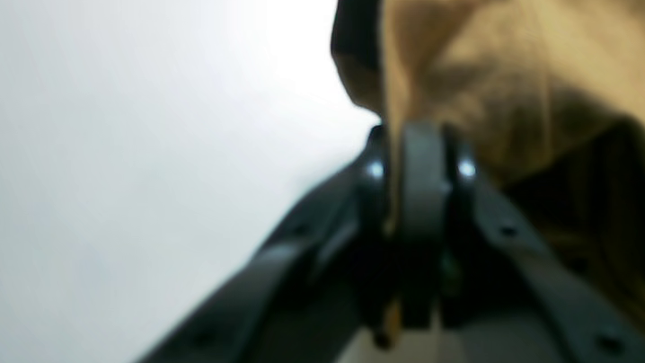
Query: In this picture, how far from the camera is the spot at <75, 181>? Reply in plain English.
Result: The camera is separated from the spot at <75, 181> by 0.187 m.
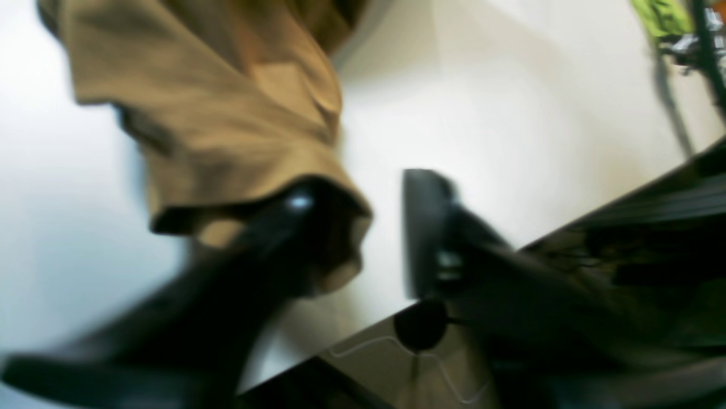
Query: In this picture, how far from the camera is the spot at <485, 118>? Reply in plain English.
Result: The camera is separated from the spot at <485, 118> by 0.271 m.
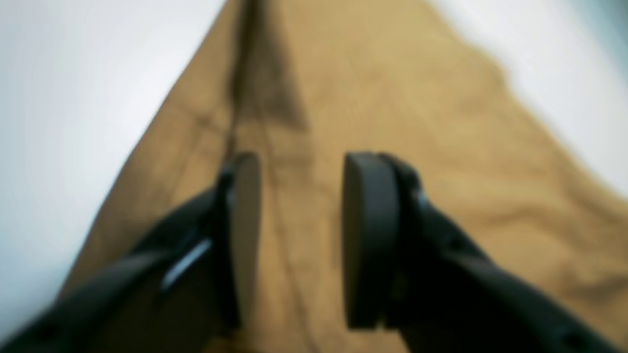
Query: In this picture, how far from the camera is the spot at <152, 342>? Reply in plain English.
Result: The camera is separated from the spot at <152, 342> by 0.071 m.
